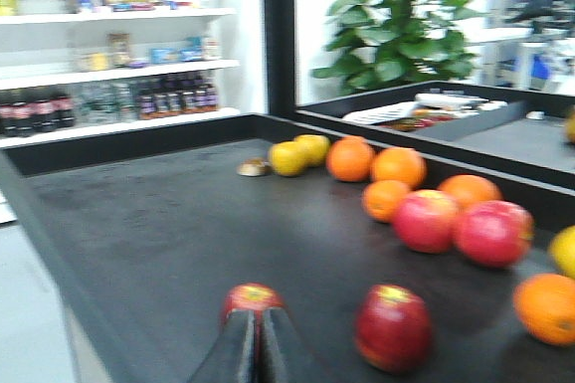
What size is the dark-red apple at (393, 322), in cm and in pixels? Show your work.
True size ≈ 8.7 cm
Opposite edges: (393, 285), (393, 373)
Apparent size = 373 − 285 = 88 px
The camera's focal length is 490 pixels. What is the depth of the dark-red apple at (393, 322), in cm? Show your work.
Distance = focal length × true size ÷ apparent size = 490 × 8.7 ÷ 88 = 48.4 cm
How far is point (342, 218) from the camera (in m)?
0.883
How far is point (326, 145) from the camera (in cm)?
115.7
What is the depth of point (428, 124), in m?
1.415
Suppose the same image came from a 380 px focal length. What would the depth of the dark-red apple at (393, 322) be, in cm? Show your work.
Distance = focal length × true size ÷ apparent size = 380 × 8.7 ÷ 88 = 37.6 cm
